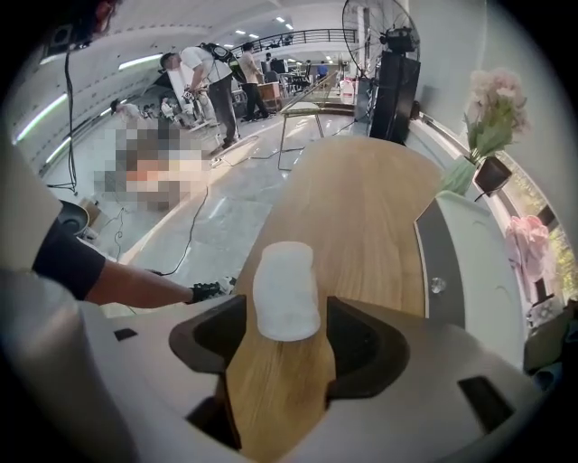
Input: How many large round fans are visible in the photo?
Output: There is one large round fan.
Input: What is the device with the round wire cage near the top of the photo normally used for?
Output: Moving air to cool people
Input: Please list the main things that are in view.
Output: Wooden table, white object, gripper jaws, fan, flowers, people, stool, cables
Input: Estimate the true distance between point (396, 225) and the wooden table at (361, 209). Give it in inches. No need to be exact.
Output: roughly 3 inches
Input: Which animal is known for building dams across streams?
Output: The beaver
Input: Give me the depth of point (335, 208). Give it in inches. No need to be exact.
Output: roughly 9 inches
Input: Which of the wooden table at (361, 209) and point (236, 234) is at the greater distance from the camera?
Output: point (236, 234)
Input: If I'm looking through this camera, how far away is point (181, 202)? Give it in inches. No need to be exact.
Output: roughly 45 inches
